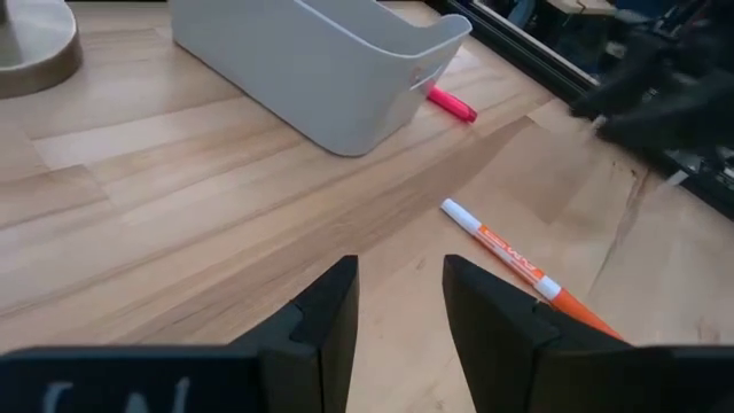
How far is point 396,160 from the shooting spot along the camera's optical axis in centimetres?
27.3

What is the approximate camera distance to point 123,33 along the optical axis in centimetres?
25.9

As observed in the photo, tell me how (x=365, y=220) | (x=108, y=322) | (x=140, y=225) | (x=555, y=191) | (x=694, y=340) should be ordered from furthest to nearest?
(x=555, y=191), (x=694, y=340), (x=365, y=220), (x=140, y=225), (x=108, y=322)

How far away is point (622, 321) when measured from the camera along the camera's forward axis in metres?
0.244

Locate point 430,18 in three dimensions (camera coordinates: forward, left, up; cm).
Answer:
(51.6, -8.5, 26.7)

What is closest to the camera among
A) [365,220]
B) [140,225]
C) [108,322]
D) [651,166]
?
[108,322]

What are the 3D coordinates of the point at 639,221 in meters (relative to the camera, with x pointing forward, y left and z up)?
(0.342, -0.250, -0.011)

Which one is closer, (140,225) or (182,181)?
(140,225)

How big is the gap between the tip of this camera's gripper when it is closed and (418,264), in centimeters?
10.7

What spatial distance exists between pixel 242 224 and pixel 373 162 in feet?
0.349

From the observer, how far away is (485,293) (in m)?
0.078

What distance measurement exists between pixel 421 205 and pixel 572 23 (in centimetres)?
193.6

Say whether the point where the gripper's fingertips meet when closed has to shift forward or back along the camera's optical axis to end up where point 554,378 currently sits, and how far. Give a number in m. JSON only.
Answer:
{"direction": "back", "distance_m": 0.056}

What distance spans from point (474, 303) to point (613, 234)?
0.961 ft

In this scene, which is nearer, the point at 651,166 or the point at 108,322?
the point at 108,322

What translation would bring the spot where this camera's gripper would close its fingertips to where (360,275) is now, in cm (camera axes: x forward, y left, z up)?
(8.6, 1.5, -1.6)

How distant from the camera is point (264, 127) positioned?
24.5 centimetres

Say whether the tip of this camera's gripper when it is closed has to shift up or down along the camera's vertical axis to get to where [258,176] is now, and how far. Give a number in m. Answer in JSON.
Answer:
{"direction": "up", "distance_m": 0.039}

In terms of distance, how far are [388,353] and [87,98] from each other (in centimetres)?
21.7

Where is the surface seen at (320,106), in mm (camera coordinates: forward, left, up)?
(225, 30, 63)

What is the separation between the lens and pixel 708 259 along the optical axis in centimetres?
34.1

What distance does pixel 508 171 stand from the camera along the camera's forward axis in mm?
318

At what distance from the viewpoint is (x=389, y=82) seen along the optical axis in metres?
0.203

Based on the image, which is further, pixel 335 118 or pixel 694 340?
pixel 694 340

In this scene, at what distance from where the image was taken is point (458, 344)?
93 millimetres

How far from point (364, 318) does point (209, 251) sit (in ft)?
0.262

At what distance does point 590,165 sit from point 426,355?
0.312 meters
